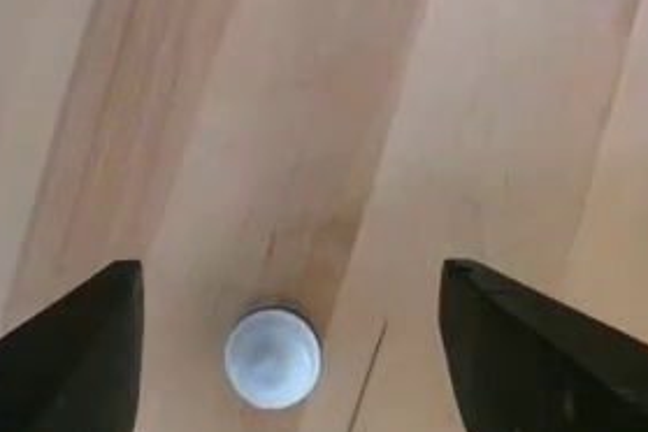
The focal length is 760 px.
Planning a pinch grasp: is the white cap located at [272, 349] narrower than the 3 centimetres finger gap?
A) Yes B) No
A
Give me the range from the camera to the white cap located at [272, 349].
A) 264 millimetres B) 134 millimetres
B
